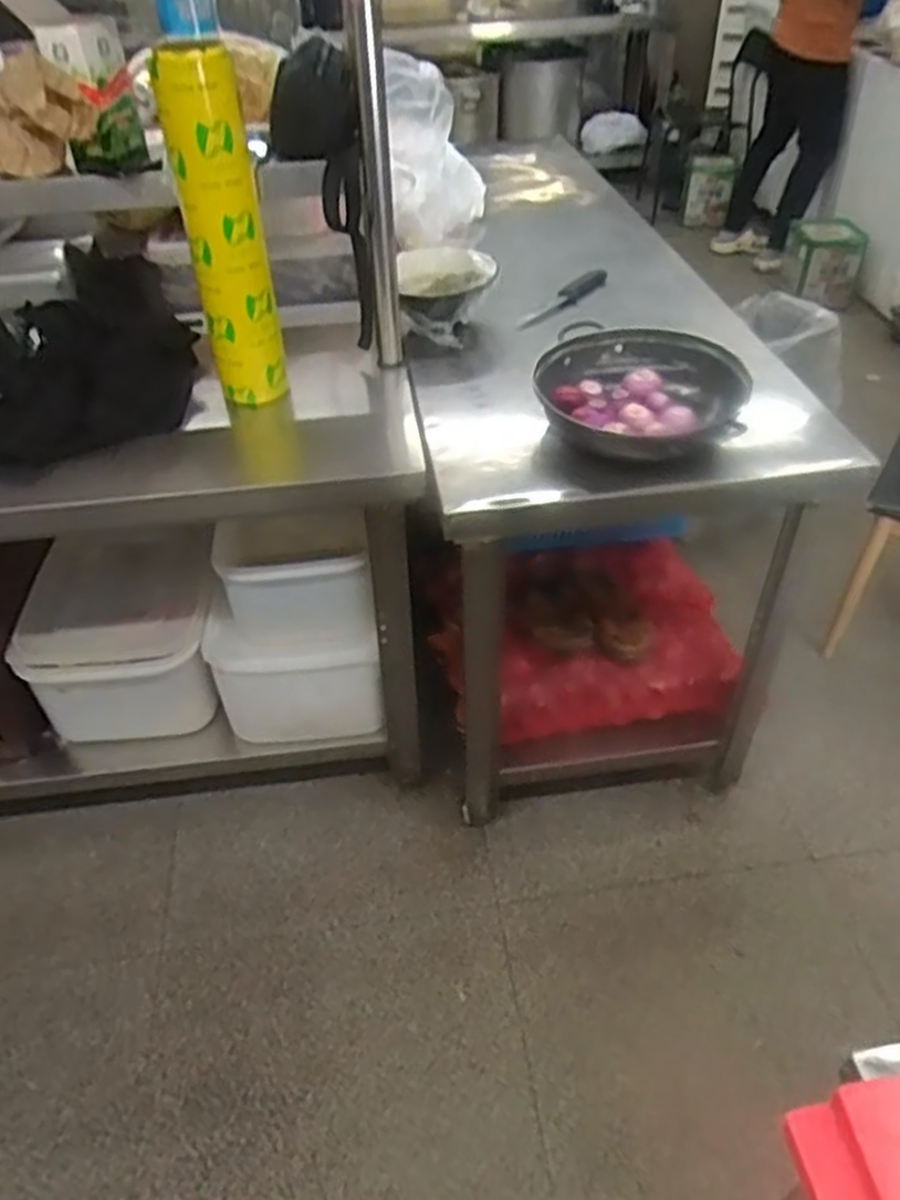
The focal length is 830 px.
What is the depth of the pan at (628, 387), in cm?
118.7
